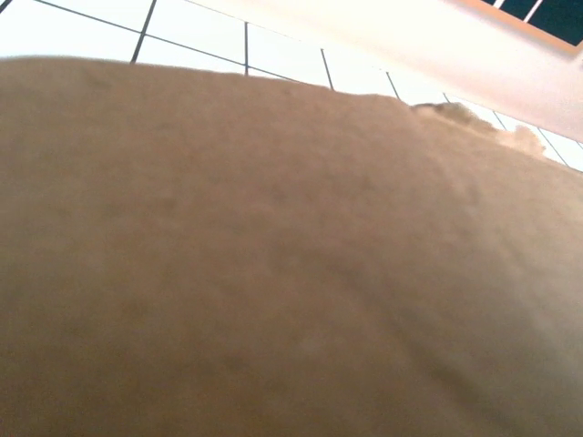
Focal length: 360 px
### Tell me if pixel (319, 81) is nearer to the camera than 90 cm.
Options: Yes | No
Yes

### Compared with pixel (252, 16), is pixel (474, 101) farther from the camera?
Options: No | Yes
Yes

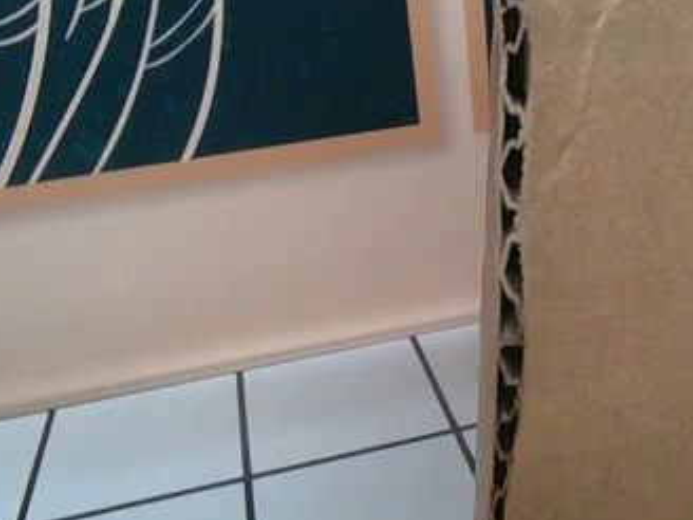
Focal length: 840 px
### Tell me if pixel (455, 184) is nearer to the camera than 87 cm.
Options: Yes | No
Yes

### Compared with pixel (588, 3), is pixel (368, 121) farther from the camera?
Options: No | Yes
Yes

